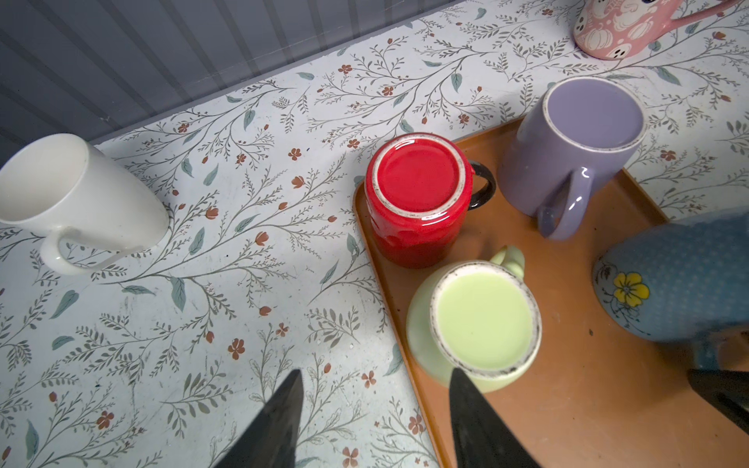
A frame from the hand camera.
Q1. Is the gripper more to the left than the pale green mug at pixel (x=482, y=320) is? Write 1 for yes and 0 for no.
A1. 1

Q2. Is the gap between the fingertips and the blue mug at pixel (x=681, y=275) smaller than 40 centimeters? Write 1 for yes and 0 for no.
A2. 1

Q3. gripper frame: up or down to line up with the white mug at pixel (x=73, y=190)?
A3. up

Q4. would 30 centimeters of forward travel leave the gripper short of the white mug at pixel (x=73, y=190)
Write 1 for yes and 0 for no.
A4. 0

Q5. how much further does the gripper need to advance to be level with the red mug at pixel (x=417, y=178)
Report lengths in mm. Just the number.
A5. 133

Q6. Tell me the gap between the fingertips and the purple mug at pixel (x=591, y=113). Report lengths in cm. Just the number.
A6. 24.4

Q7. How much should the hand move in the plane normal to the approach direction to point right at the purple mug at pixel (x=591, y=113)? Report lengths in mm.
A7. right by 170; up by 75

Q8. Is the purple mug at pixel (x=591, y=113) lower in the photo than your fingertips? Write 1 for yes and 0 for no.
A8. 0

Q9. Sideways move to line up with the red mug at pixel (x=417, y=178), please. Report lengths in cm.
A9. right by 3.5

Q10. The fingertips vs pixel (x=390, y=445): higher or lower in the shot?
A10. higher

